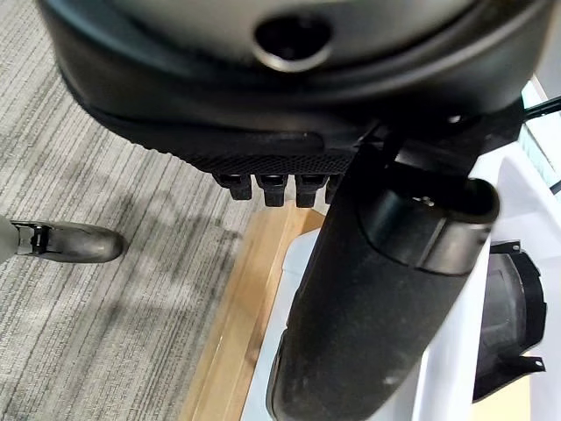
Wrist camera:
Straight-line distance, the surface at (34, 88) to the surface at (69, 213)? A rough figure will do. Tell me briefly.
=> Close to 23 cm.
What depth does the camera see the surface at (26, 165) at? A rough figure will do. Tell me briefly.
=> Depth: 45 cm.
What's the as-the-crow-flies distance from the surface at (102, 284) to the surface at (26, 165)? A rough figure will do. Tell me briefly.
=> About 24 cm, straight-line.
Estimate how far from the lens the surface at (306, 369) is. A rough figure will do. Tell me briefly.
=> It's 7 cm away.
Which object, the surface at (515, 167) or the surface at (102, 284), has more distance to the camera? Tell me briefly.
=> the surface at (102, 284)
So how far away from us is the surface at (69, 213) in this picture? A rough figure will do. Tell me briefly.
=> Its depth is about 46 cm.
